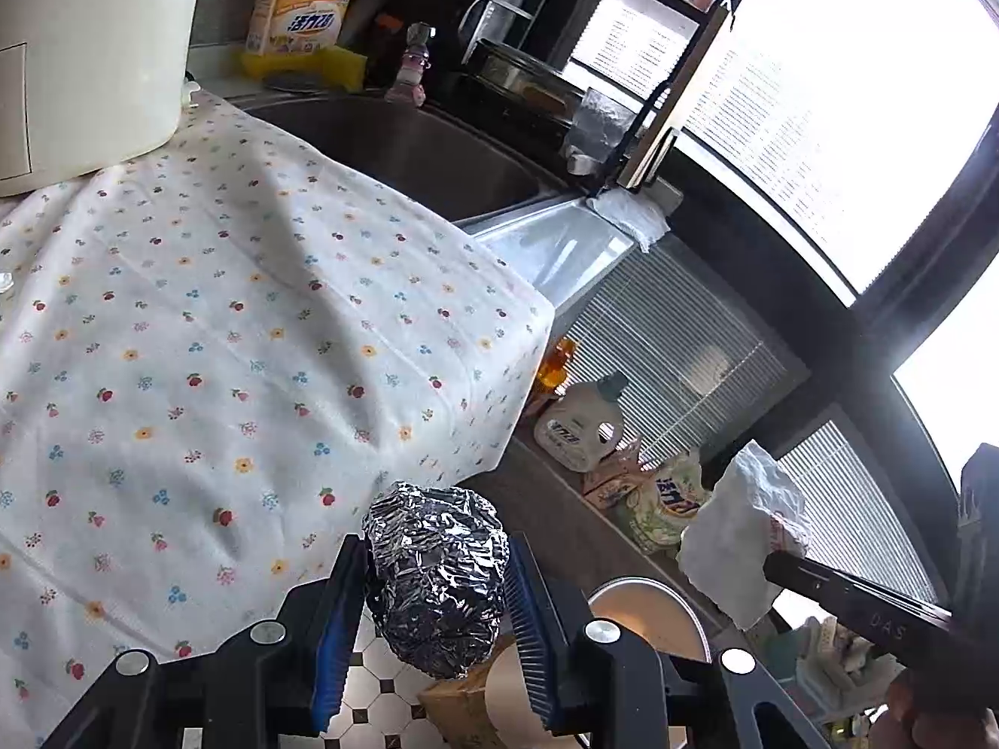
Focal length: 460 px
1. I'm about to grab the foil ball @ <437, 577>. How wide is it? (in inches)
1.2 in
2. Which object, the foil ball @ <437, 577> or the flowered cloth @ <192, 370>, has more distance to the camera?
the flowered cloth
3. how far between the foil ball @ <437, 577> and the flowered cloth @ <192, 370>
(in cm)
16.9 cm
